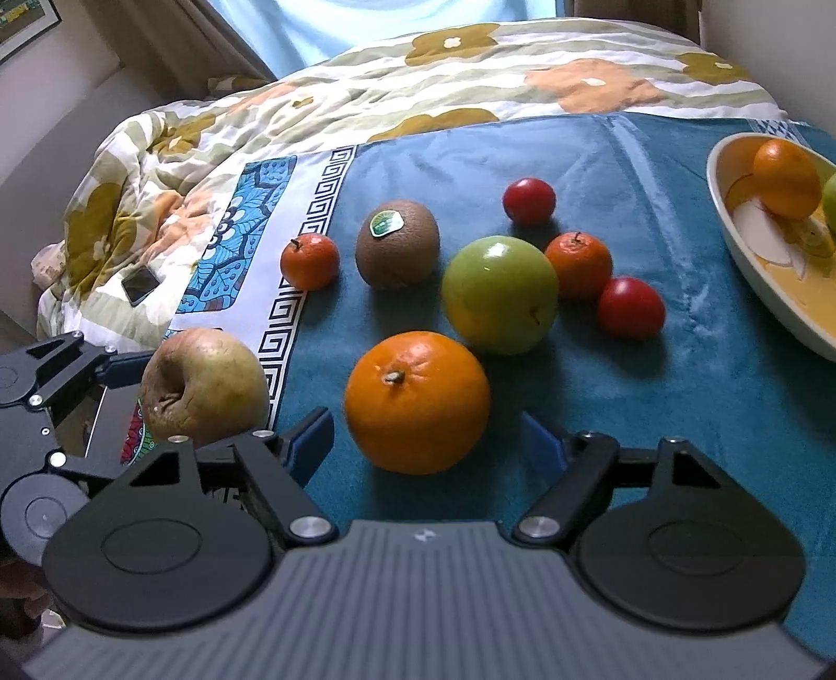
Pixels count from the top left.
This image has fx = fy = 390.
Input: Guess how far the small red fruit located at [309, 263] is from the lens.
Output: The small red fruit located at [309, 263] lies at roughly 232 mm from the camera.
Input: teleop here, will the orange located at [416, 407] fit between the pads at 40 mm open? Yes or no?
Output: No
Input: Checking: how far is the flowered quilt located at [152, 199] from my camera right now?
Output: The distance from the camera to the flowered quilt is 762 mm.
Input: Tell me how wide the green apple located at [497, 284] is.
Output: The estimated width of the green apple located at [497, 284] is 52 mm.
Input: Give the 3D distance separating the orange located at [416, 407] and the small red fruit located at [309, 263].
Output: A string stretched from the orange located at [416, 407] to the small red fruit located at [309, 263] would measure 138 mm.
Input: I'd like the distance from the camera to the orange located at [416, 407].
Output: The distance from the camera to the orange located at [416, 407] is 132 mm.
